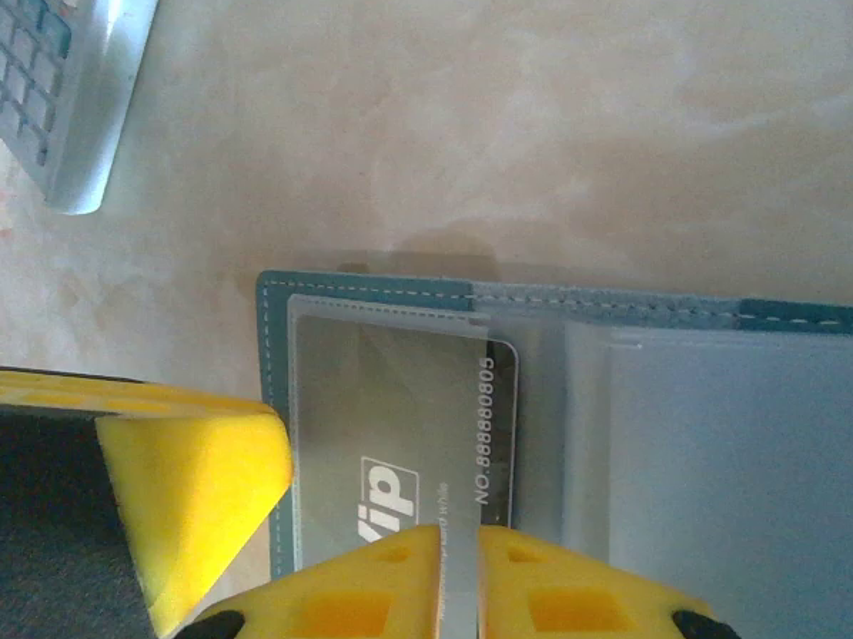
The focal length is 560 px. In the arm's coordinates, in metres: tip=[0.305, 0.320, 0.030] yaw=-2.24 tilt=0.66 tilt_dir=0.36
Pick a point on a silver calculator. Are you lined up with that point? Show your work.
Silver calculator: at (72, 46)
Where the gripper would land if it went straight down: (489, 531)
Gap right in the image ≈ -0.115 m
Gap up in the image ≈ 0.104 m
Image right, in the arm's axes = (cos(yaw), sin(yaw)) = (cos(-2.24), sin(-2.24)) = (-0.620, -0.784)
Image up, in the arm's axes = (-sin(yaw), cos(yaw)) = (0.784, -0.620)
Move = gap right · image right + gap up · image up = -0.115 · (-0.620, -0.784) + 0.104 · (0.784, -0.620) = (0.153, 0.026) m
Goal = tip + move = (0.305, 0.320) + (0.153, 0.026) = (0.458, 0.346) m
Distance to move = √(0.153² + 0.026²) = 0.155 m
Lined up (within 0.02 m)? 0.155 ≥ 0.02, so no
